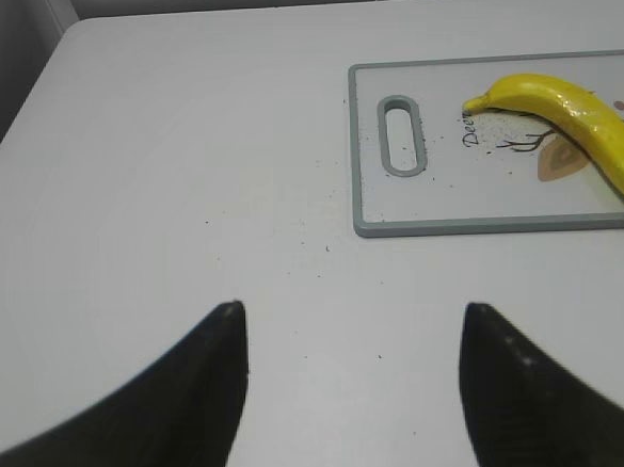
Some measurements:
With respect to the fingers, the cutting board at (368, 191) is located on the right.
For the fingertips to be even with the cutting board at (368, 191), the arm must advance 0.317 m.
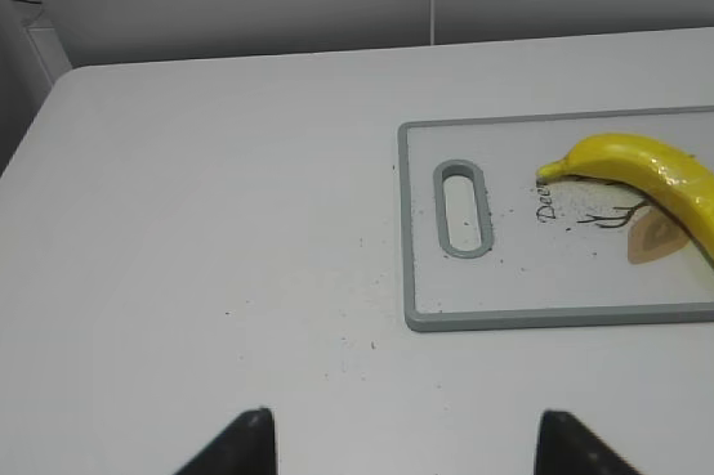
With respect to the fingers, the cutting board at (423, 233) is located on the right.
For the fingertips to be even with the cutting board at (423, 233), the arm must advance 0.353 m.
